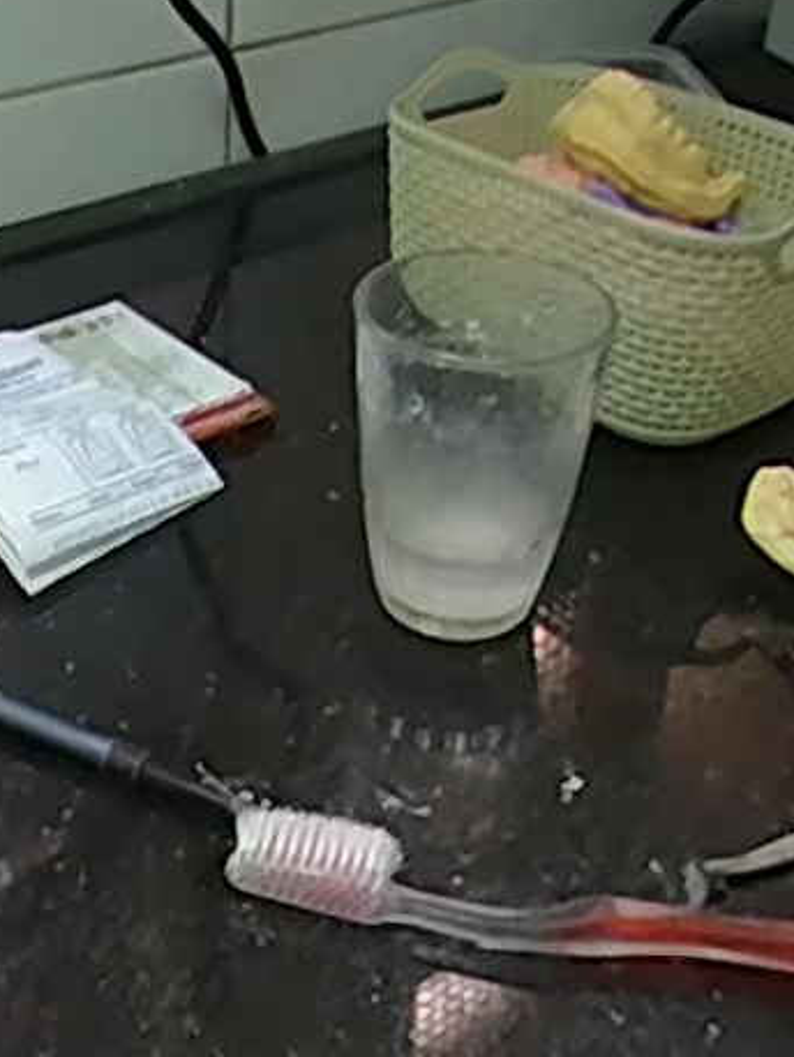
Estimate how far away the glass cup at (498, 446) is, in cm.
39.8
